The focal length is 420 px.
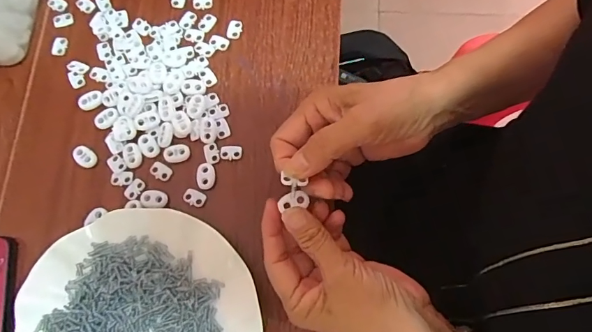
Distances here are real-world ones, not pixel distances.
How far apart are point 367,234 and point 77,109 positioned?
0.298 metres

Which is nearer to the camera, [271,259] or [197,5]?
[271,259]

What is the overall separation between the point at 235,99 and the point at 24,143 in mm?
197

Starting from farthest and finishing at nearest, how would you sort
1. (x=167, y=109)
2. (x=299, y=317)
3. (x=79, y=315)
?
(x=167, y=109) > (x=79, y=315) > (x=299, y=317)

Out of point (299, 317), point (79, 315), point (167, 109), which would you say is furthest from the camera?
point (167, 109)

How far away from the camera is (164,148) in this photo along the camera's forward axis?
0.370 metres

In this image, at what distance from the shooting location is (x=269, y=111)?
0.379 m

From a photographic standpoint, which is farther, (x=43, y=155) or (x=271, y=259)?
(x=43, y=155)

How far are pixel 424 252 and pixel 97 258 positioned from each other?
0.287 m

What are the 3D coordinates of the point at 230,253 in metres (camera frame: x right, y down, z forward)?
(-0.051, 0.069, 0.329)

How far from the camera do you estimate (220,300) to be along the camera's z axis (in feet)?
1.076

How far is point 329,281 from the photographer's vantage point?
268 millimetres

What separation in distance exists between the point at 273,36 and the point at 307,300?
0.805ft

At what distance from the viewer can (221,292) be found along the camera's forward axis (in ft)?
1.078

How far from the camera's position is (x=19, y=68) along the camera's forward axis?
397 millimetres

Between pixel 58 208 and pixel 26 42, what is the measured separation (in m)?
0.166

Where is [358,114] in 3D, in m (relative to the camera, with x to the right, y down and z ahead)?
(0.040, -0.033, 0.272)

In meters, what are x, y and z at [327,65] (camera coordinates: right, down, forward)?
(0.029, -0.093, 0.388)

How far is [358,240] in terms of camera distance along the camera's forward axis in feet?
1.364

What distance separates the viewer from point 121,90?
0.379m

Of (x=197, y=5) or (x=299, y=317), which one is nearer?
(x=299, y=317)

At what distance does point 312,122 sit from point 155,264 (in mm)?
170

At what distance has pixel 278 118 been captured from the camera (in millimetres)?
376
